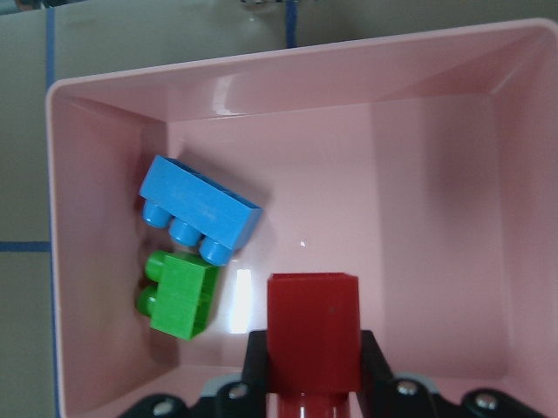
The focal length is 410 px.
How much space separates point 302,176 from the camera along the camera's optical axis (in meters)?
0.341

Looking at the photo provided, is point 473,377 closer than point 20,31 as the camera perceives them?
Yes

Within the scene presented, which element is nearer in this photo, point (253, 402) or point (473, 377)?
point (253, 402)

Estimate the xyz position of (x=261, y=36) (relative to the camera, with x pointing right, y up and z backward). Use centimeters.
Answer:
(-1.7, 15.1, -35.2)

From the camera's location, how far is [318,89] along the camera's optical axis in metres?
0.296

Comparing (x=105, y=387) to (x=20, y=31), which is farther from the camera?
(x=20, y=31)

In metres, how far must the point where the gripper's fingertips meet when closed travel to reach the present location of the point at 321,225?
0.183

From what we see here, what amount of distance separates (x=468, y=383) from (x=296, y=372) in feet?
0.754

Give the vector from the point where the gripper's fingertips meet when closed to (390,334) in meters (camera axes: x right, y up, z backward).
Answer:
(0.076, -0.043, -0.164)

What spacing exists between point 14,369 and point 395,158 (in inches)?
16.84

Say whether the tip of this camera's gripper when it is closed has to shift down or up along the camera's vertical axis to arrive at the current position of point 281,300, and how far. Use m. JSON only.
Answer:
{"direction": "up", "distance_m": 0.026}

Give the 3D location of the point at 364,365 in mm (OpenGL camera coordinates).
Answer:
(28, -51, -133)

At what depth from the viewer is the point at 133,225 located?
0.364 m

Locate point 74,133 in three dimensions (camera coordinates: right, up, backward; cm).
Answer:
(-15.1, 5.5, -29.7)

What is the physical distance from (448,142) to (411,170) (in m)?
0.034

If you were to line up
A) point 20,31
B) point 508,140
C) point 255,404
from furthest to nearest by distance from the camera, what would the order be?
1. point 20,31
2. point 508,140
3. point 255,404

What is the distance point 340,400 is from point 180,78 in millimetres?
221

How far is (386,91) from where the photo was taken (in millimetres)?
303

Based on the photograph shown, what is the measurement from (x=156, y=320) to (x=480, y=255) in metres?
0.263

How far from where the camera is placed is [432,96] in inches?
12.41

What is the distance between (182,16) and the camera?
37.0 centimetres

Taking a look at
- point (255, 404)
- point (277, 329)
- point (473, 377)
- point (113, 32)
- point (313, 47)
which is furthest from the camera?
point (113, 32)

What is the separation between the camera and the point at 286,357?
0.137 m

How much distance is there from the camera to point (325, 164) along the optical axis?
0.336 m

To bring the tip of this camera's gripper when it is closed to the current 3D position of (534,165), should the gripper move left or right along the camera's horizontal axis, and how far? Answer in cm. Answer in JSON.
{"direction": "right", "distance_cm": 14.2}

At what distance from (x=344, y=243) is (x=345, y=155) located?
72 millimetres

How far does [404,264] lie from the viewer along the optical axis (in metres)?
0.322
